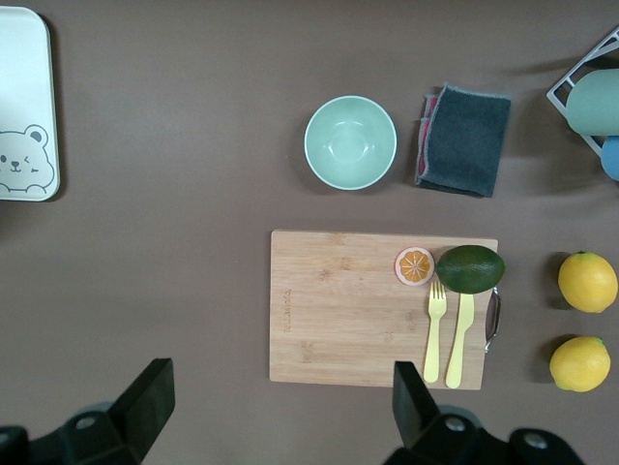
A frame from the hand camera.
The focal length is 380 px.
Determine whether the blue bowl at column 351, row 139 is wider than 20 cm.
A. Yes
B. No
B.
